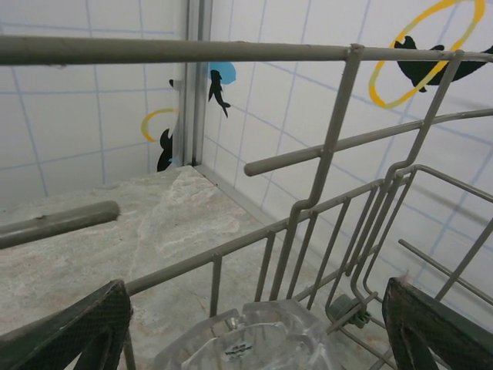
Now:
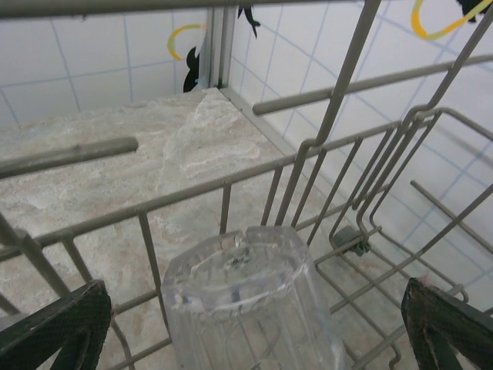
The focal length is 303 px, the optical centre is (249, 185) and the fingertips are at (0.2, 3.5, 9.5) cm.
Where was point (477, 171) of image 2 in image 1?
[458, 224]
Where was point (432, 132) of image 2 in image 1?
[410, 190]
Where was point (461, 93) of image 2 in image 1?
[425, 152]
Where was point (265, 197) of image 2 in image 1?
[252, 271]
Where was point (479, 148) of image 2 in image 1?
[455, 201]
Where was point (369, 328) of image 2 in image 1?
out of view
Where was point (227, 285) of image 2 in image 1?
out of view
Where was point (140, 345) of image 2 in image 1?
out of view
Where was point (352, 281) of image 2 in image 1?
[356, 359]
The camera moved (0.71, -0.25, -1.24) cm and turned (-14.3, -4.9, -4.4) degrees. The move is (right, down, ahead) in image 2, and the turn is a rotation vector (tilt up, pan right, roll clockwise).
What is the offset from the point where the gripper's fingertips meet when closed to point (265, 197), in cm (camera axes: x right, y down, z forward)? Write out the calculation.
Match in image 1: (252, 271)
Lens distortion: small
With the camera's turn undone = (252, 271) rotated by (14.3, 4.9, 4.4) degrees = (274, 194)
Parallax in x = 274 - 265 = 9 px, too small to triangulate
Depth ≈ 35.8 cm
Right of the camera = (x - centre x) × depth / focal length = (265 - 249) × 35.8 / 303 = 1.9 cm
Down from the camera = (y - centre y) × depth / focal length = (197 - 185) × 35.8 / 303 = 1.4 cm
From the fingertips = (right, down, depth) - fingertips = (1.9, 1.4, 35.8) - (0.2, 3.5, 9.5) = (1.7, -2.1, 26.3) cm
Between the fingers? no
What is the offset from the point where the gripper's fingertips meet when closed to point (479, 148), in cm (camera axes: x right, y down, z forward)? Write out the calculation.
Match in image 1: (455, 201)
Lens distortion: small
With the camera's turn undone = (455, 201) rotated by (14.3, 4.9, 4.4) degrees = (499, 141)
Parallax in x = 499 - 479 = 20 px
Pixels from centre = 499 - 249 = 250 px
Depth = (focal length × move right - pixels from centre × move ahead) / parallax = (303 × 0.71 - 250 × (-1.24)) / 20 = (215.13 - (-310)) / 20 = 525.13 / 20 = 26.3 cm
Right of the camera ≈ 20.3 cm
Down from the camera ≈ -3.3 cm
From the fingertips = (right, down, depth) - fingertips = (20.3, -3.3, 26.3) - (0.2, 3.5, 9.5) = (20.1, -6.8, 16.8) cm
Between the fingers? no
